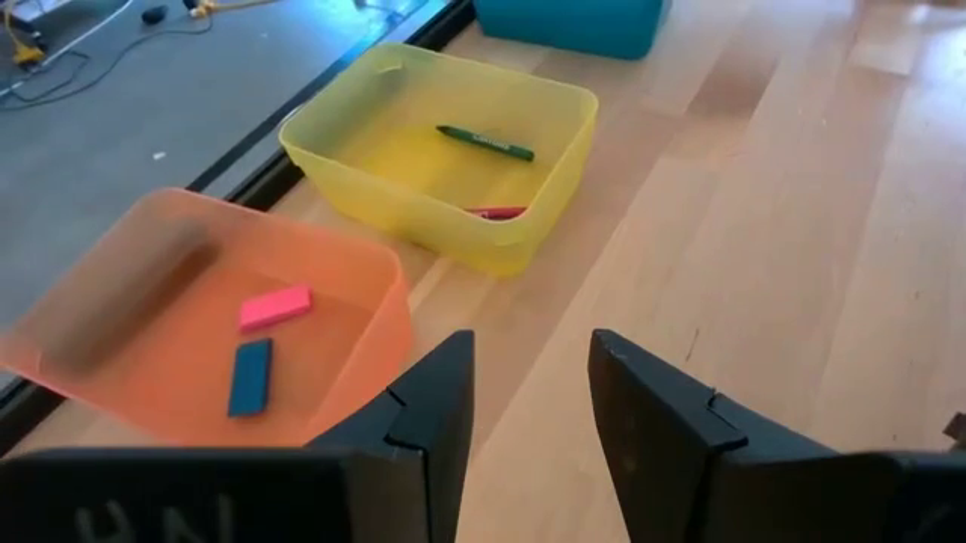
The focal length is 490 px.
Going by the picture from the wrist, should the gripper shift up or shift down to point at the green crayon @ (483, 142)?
up
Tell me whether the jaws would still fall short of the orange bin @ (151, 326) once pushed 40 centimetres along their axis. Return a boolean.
false
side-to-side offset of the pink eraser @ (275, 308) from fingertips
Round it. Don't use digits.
left: fifteen centimetres
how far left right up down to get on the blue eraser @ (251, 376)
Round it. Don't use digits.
left: fifteen centimetres and down: ten centimetres
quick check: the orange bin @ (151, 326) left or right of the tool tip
left
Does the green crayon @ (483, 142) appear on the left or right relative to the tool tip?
left
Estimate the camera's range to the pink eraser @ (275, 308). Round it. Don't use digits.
thirty-two centimetres
